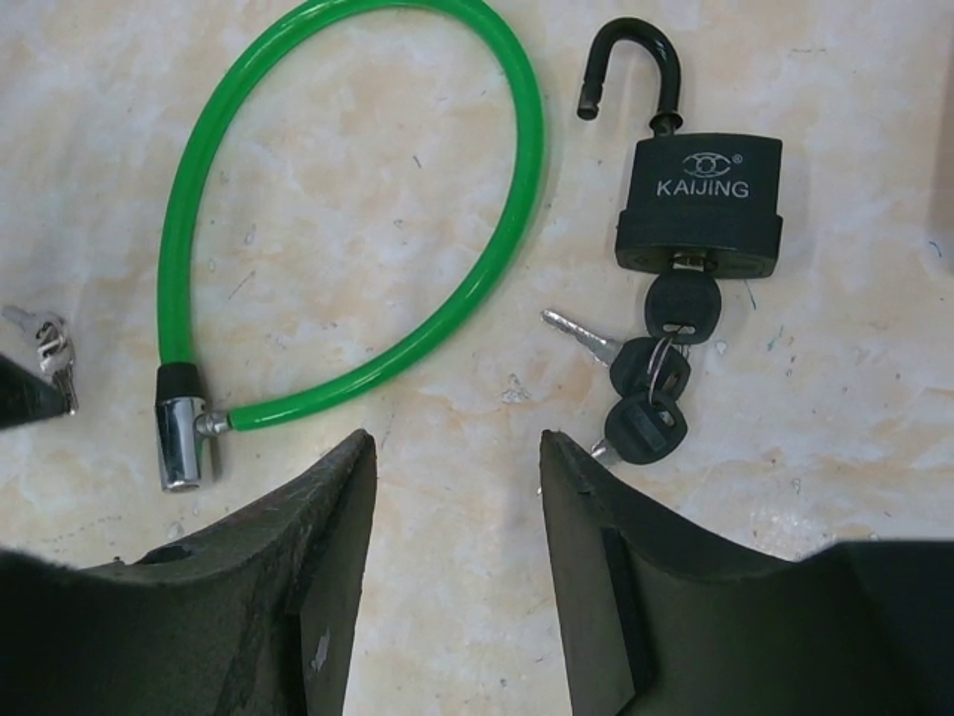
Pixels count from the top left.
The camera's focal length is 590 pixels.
Prompt: Tell me whether the black padlock at pixel (699, 202) sits left of the fingers.
Response: no

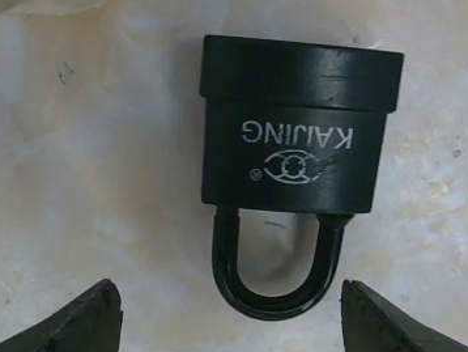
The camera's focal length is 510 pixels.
Prompt: Tell me whether the black padlock at pixel (301, 124) sits left of the fingers.
Response: no

